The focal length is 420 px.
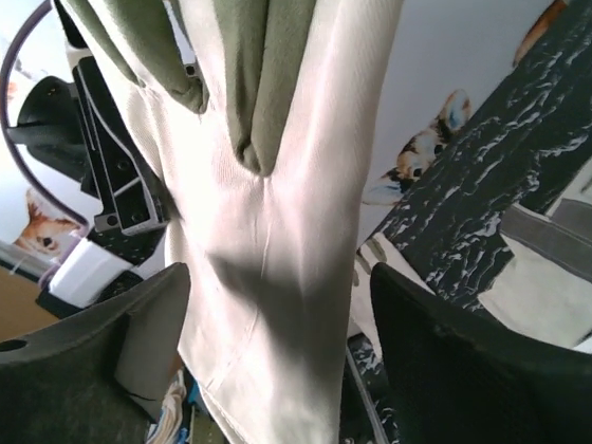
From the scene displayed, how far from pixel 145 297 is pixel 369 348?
1.972 ft

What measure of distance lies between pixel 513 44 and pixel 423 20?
19.2 centimetres

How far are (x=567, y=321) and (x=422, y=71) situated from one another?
21.03 inches

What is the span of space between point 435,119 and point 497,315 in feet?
1.52

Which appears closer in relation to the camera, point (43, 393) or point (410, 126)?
point (43, 393)

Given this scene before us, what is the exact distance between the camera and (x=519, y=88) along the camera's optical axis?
27.55 inches

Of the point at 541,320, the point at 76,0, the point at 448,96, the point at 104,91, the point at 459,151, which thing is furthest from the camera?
the point at 448,96

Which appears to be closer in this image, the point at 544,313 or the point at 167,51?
the point at 167,51

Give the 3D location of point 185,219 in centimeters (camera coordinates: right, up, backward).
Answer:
(-4.5, 0.1, -16.6)

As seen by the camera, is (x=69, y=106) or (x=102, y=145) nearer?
(x=102, y=145)

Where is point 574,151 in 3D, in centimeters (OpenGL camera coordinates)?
(36.1, 9.1, -53.9)

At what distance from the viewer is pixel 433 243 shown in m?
0.67

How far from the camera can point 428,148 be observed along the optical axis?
855mm

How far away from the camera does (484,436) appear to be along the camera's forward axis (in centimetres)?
6.6

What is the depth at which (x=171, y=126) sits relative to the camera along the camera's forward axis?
0.493ft

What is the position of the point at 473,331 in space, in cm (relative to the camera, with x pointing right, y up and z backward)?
(3.6, -2.2, -8.5)

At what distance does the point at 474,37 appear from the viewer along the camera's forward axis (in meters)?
0.78

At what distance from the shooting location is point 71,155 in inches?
11.94

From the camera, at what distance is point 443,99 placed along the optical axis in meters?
0.82

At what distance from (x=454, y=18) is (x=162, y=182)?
768mm

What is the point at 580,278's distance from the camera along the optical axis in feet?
1.43

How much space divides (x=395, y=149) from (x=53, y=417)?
2.755 feet

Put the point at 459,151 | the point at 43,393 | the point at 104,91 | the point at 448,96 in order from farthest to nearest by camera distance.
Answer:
the point at 448,96 → the point at 459,151 → the point at 104,91 → the point at 43,393
